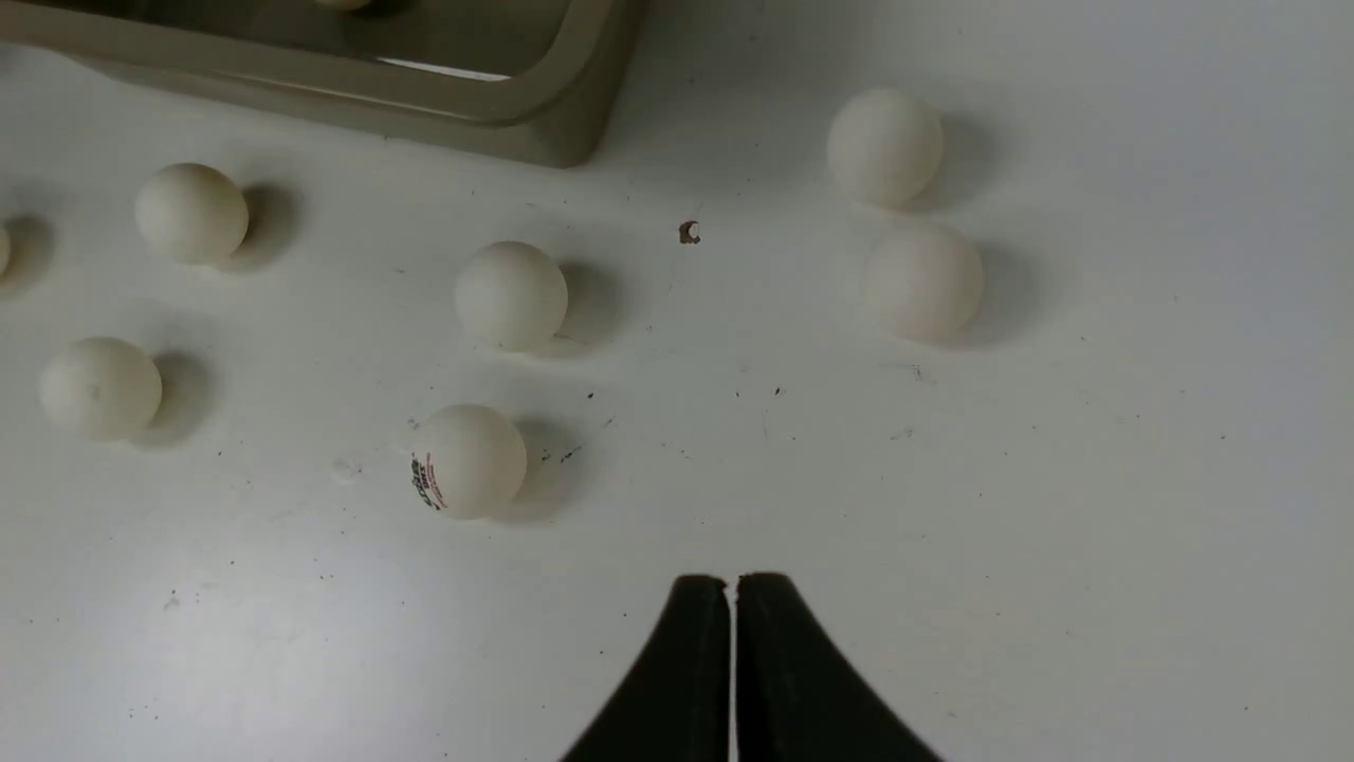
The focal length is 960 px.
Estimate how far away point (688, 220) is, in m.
0.37
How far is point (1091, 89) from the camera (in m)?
0.36
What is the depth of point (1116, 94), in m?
0.36
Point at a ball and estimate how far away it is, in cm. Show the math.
Pixel: (101, 379)
Endpoints: (100, 338), (100, 440)
Apparent size = 440 − 338 = 102 px
Physical size ≈ 3.9 cm
Depth = focal length × physical size ÷ apparent size = 960 × 3.9 ÷ 102 = 36.7 cm
